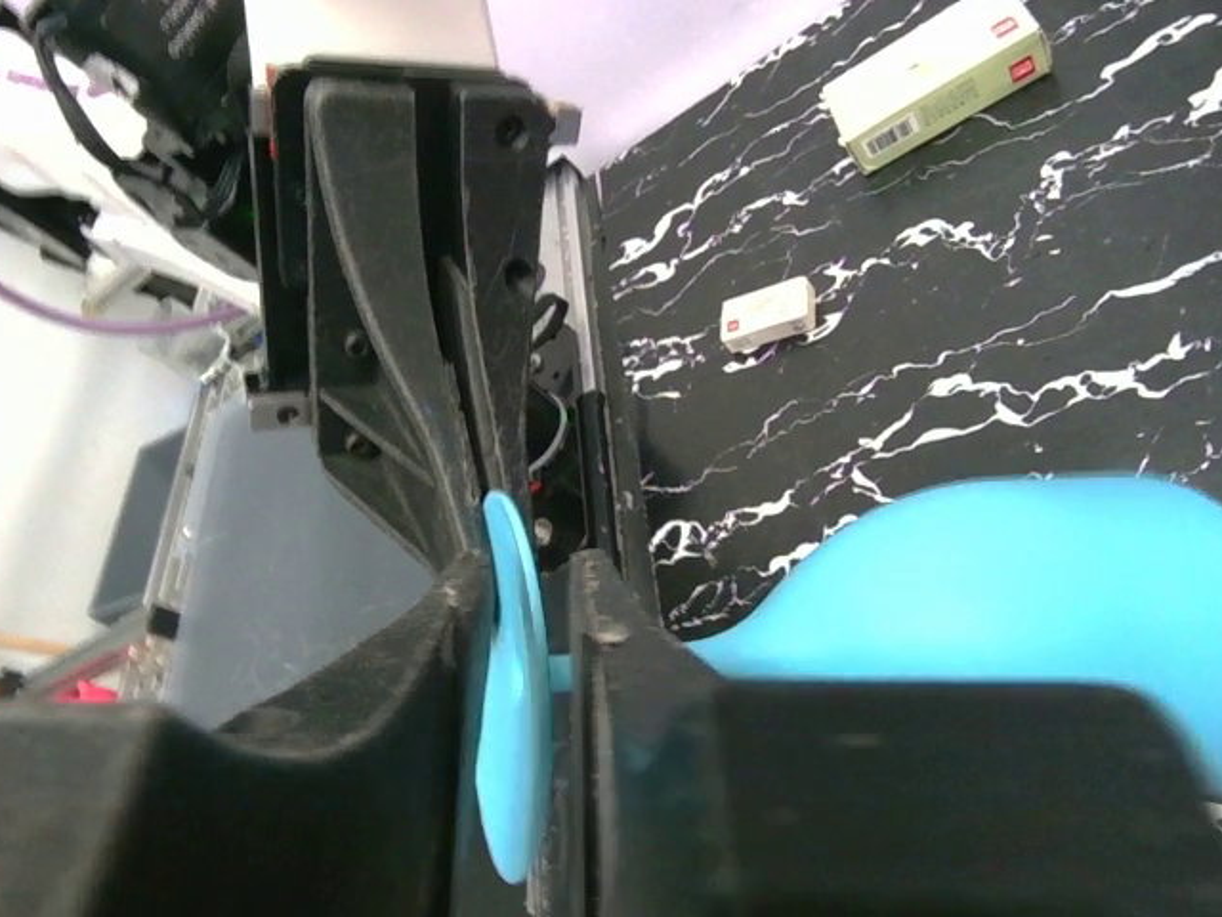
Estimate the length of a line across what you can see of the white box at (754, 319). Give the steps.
Actual span ≈ 5.9 cm
Edge pixels: (720, 331), (814, 300)
Span in pixels = √((814 - 720)² + (331 - 300)²) = 99 px
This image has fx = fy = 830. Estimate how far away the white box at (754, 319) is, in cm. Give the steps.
Depth = focal length · actual span / span in pixels = 830 · 5.9 / 99 = 49.5 cm
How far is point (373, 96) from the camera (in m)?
0.175
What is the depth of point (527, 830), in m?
0.140
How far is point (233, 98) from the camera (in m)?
0.237
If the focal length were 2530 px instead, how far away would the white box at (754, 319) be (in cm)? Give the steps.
Depth = focal length · actual span / span in pixels = 2530 · 5.9 / 99 = 150.8 cm
